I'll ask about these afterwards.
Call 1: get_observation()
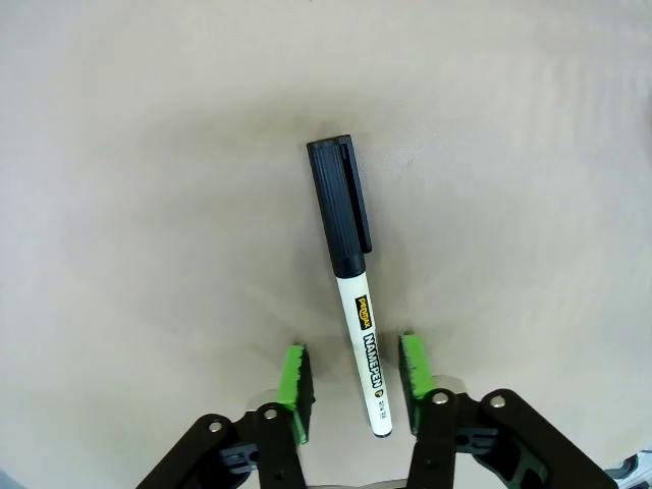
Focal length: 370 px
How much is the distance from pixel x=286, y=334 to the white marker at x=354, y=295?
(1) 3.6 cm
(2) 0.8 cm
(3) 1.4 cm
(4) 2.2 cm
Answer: (1)
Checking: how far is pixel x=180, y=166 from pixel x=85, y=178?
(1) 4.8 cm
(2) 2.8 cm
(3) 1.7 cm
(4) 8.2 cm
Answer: (1)
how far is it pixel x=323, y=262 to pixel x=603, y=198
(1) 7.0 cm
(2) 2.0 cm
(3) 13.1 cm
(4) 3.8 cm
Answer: (3)
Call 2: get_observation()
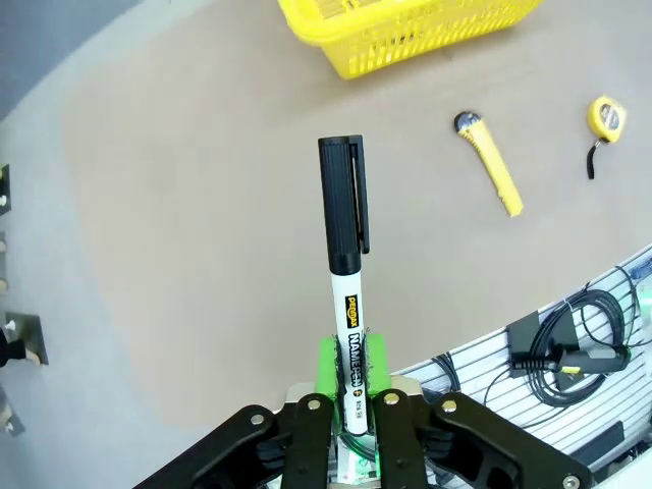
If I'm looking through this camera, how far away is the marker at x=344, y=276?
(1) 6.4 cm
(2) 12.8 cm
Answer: (2)
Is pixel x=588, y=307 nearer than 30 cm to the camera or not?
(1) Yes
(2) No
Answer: (2)
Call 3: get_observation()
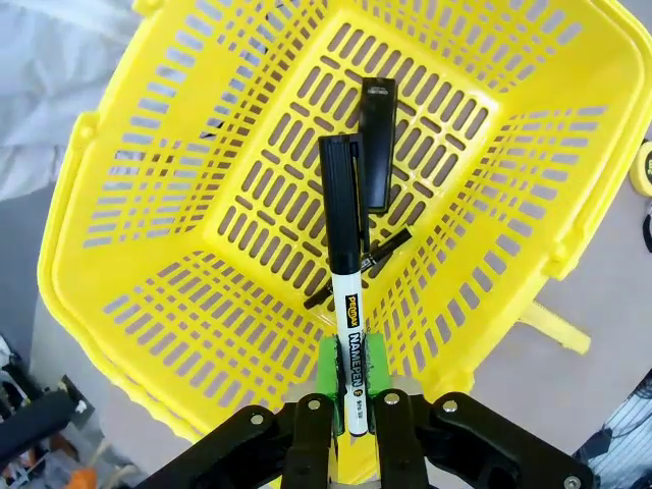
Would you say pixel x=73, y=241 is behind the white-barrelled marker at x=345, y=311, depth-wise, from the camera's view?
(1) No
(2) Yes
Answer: (2)
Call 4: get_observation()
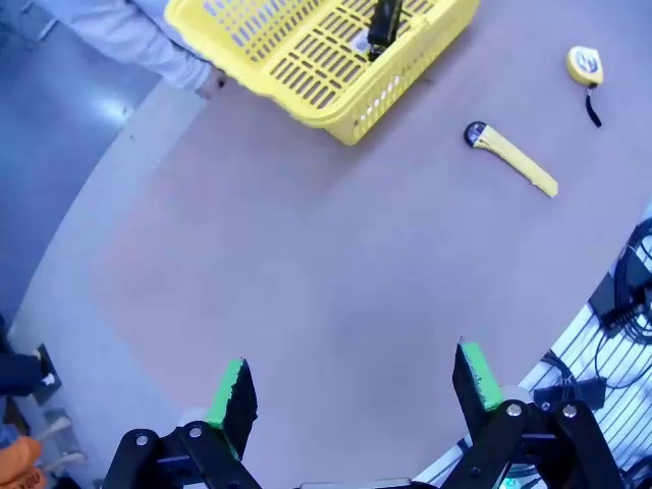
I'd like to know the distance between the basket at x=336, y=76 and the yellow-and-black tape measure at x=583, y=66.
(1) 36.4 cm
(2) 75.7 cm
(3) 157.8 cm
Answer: (1)
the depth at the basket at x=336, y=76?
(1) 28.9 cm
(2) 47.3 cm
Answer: (2)
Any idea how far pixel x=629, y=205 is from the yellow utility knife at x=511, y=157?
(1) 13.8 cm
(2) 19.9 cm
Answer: (2)
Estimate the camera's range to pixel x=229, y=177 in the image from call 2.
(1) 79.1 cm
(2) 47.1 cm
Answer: (2)
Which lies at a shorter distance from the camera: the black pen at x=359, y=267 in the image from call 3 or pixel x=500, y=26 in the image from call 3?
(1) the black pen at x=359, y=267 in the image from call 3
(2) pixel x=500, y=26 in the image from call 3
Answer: (1)
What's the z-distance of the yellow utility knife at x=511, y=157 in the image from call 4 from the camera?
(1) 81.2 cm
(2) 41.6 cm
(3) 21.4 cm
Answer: (2)
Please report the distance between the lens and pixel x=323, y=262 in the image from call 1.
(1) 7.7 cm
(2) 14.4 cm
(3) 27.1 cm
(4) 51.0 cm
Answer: (2)
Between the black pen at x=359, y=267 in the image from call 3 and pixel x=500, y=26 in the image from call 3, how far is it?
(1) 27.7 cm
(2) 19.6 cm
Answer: (2)
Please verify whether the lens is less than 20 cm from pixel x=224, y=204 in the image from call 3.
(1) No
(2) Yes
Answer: (1)
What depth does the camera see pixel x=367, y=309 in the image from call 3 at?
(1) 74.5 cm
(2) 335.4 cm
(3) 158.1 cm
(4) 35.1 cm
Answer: (4)
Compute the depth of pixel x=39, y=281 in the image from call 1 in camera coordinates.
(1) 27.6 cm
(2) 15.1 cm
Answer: (2)
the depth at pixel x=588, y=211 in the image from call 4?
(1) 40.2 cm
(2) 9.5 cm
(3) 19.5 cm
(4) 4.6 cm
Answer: (1)
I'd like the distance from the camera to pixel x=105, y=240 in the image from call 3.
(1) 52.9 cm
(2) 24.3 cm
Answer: (2)
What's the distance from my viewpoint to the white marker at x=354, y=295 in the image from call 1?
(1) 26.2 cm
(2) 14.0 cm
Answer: (2)
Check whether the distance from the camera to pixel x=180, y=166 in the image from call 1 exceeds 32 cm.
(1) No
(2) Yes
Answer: (1)
